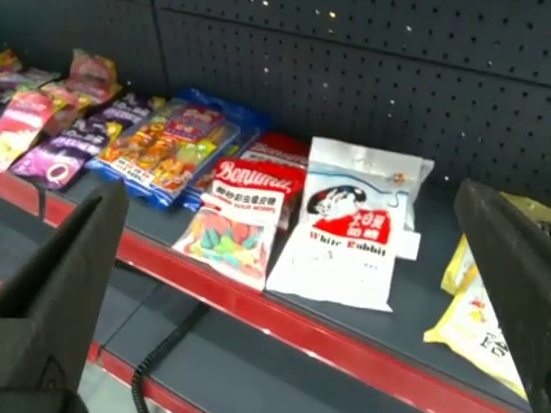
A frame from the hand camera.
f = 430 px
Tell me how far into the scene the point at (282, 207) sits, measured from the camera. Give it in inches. 21.0 inches
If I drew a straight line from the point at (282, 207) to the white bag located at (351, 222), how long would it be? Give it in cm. 8.6 centimetres
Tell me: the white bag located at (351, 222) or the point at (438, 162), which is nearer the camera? the white bag located at (351, 222)
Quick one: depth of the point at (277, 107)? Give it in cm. 69.0 centimetres
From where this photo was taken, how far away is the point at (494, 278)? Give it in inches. 4.3 inches
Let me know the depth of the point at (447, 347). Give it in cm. 44.8 centimetres
